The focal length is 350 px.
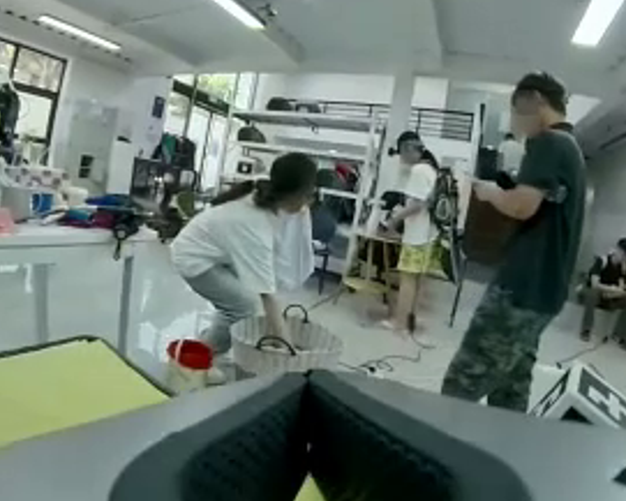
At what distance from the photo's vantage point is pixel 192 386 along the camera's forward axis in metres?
1.396

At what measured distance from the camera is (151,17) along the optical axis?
348.3 centimetres

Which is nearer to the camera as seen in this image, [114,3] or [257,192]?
[257,192]

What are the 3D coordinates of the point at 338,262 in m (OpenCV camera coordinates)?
(0.279, 0.129, 3.826)

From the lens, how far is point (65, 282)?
7.496ft

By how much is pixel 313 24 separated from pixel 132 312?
11.839ft

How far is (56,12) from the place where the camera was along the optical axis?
3.143m

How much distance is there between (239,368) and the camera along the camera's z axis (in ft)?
4.200

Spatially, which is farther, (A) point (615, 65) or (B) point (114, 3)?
(B) point (114, 3)

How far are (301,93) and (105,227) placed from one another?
4336mm

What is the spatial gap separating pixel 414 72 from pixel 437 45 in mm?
692

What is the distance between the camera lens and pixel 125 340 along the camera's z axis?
101.4cm

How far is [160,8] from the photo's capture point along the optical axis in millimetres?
3232

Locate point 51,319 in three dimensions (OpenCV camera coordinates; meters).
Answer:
(-1.510, 0.441, 1.745)

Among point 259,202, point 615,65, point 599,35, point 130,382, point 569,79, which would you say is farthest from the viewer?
point 569,79

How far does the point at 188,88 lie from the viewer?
4.670 meters

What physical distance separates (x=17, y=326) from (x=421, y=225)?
2651 mm

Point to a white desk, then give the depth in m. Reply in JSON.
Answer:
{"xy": [21, 255], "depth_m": 0.664}
